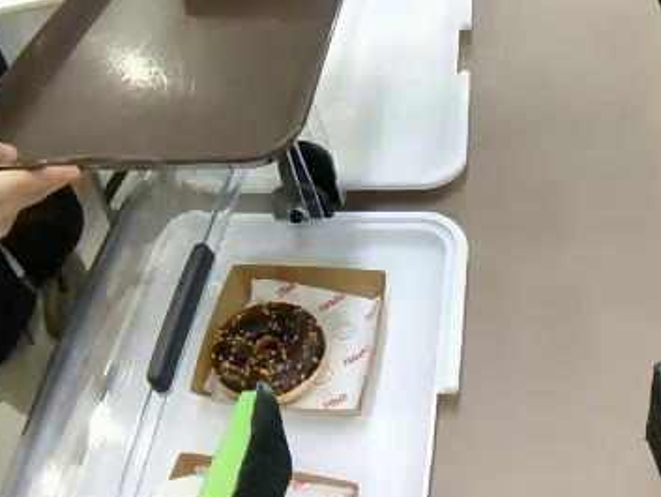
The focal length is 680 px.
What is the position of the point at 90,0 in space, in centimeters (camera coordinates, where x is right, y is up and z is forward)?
(-24.2, 23.7, 60.9)

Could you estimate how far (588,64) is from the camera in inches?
29.56

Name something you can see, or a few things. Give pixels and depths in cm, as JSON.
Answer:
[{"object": "table", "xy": [596, 199], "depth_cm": 61.7}]

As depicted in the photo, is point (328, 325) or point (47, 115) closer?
point (47, 115)

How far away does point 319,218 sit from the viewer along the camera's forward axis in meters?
0.622

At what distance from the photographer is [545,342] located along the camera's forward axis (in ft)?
1.751

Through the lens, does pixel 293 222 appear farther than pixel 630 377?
Yes

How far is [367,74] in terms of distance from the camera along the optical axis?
79.7cm

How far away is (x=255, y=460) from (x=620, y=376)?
44.0 centimetres

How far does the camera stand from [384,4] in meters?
0.891

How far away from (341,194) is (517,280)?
0.637ft

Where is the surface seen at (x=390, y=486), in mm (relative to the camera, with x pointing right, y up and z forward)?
(41, -175, 475)

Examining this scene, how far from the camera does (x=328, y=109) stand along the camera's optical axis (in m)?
0.769

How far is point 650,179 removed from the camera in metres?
0.618

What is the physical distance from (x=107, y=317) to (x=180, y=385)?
0.112 m

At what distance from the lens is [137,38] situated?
22.32 inches

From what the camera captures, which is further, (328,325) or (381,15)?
(381,15)

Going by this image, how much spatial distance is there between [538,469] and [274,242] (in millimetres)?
311
